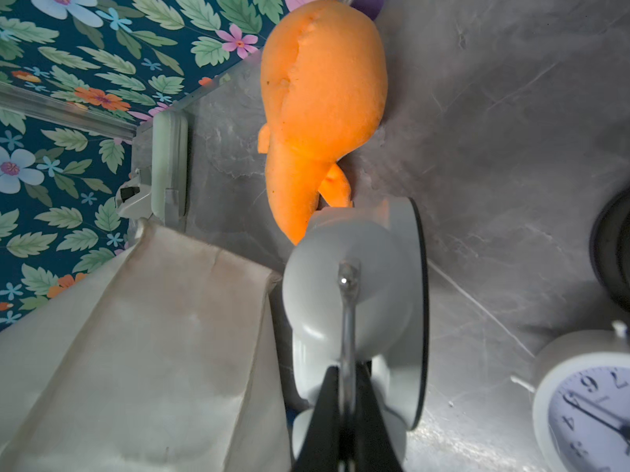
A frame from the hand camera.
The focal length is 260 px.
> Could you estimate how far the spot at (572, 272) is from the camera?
Approximately 16.4 centimeters.
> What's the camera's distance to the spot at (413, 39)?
Approximately 24.2 centimeters.
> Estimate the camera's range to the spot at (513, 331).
Approximately 18.4 centimeters.
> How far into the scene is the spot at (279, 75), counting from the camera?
Approximately 20.4 centimeters.
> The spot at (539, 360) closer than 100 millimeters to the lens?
No.
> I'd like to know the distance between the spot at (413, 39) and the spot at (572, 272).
Approximately 22.8 centimeters.
